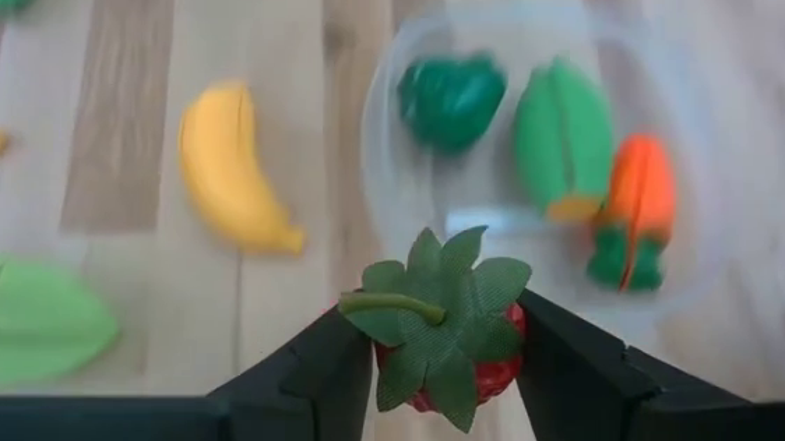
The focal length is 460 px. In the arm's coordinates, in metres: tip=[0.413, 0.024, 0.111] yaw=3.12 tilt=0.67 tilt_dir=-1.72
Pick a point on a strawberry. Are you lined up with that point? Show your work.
Strawberry: at (442, 339)
Going straight down, the gripper lands at: (443, 305)
Gap right in the image ≈ -0.005 m
Gap up in the image ≈ -0.010 m
Image right, in the arm's axes = (cos(yaw), sin(yaw)) = (cos(3.12), sin(3.12)) = (-1.000, 0.022)
Image up, in the arm's axes = (-sin(yaw), cos(yaw)) = (-0.022, -1.000)
Move = gap right × image right + gap up × image up = -0.005 × (-1.000, 0.022) + (-0.010) × (-0.022, -1.000) = (0.005, 0.010) m
Goal = tip + move = (0.413, 0.024) + (0.005, 0.010) = (0.418, 0.034) m
Length of the move = √(0.005² + 0.010²) = 0.011 m
Lined up (within 0.02 m)? 0.011 < 0.02, so yes
